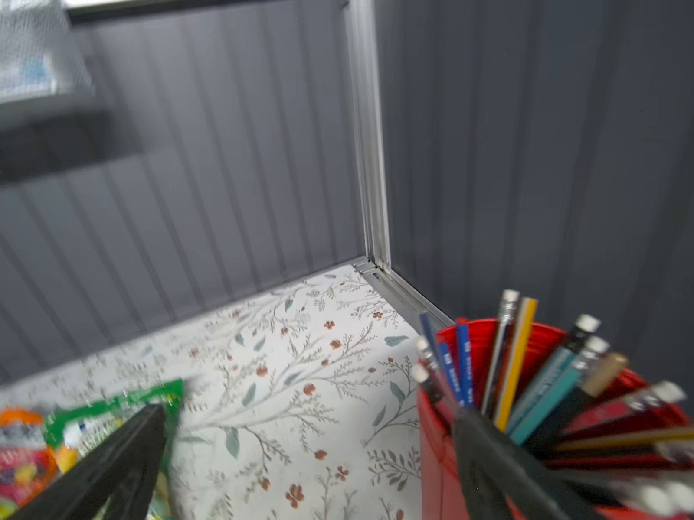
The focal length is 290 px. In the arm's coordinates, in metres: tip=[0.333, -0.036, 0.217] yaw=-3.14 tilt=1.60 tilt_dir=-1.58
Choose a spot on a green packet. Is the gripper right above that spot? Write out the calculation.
Green packet: pixel (77, 428)
Where the gripper would land: below the picture
Offset right in the picture ~ -0.279 m
Offset up in the picture ~ 0.147 m
Picture right, in the arm's axes = (cos(yaw), sin(yaw)) = (cos(-3.14), sin(-3.14)) = (-1.000, -0.002)
Picture up, in the arm's axes = (-sin(yaw), cos(yaw)) = (0.002, -1.000)
Move = offset right * picture right + offset up * picture up = -0.279 * (-1.000, -0.002) + 0.147 * (0.002, -1.000) = (0.279, -0.146) m
Goal = tip + move = (0.333, -0.036) + (0.279, -0.146) = (0.612, -0.182) m
Distance to move = sqrt(0.279**2 + (-0.146)**2) = 0.315 m
Lined up (within 0.02 m)? 0.315 >= 0.02, so no
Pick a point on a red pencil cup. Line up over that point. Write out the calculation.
Red pencil cup: pixel (444, 504)
Where the gripper would land: below the picture
Offset right in the picture ~ 0.056 m
Offset up in the picture ~ 0.023 m
Picture right, in the arm's axes = (cos(yaw), sin(yaw)) = (cos(-3.14), sin(-3.14)) = (-1.000, -0.002)
Picture up, in the arm's axes = (-sin(yaw), cos(yaw)) = (0.002, -1.000)
Move = offset right * picture right + offset up * picture up = 0.056 * (-1.000, -0.002) + 0.023 * (0.002, -1.000) = (-0.056, -0.023) m
Goal = tip + move = (0.333, -0.036) + (-0.056, -0.023) = (0.277, -0.059) m
Distance to move = sqrt((-0.056)**2 + (-0.023)**2) = 0.061 m
Lined up already (within 0.02 m)? 0.061 >= 0.02, so no
